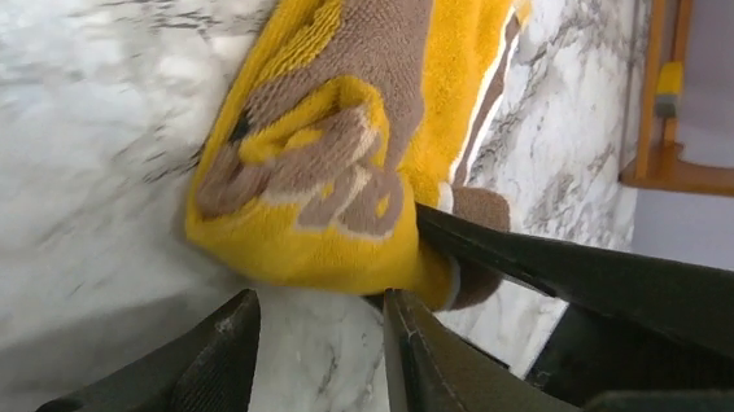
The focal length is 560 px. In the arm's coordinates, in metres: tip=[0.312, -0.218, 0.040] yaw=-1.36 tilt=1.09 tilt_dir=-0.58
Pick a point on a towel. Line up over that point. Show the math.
Towel: at (359, 106)
Where the gripper would land: (295, 294)
Error right in the image ≈ 0.014 m
Error up in the image ≈ 0.050 m
Image right, in the arm's axes = (cos(yaw), sin(yaw)) = (cos(-1.36), sin(-1.36)) = (0.209, -0.978)
Image up, in the arm's axes = (-sin(yaw), cos(yaw)) = (0.978, 0.209)
Move = error right * image right + error up * image up = 0.014 * (0.209, -0.978) + 0.050 * (0.978, 0.209) = (0.052, -0.003) m
Target = tip + move = (0.312, -0.218) + (0.052, -0.003) = (0.364, -0.221) m
Length of the move = sqrt(0.052^2 + (-0.003)^2) = 0.052 m
Lined up before the move (within 0.02 m)? 0.052 >= 0.02, so no
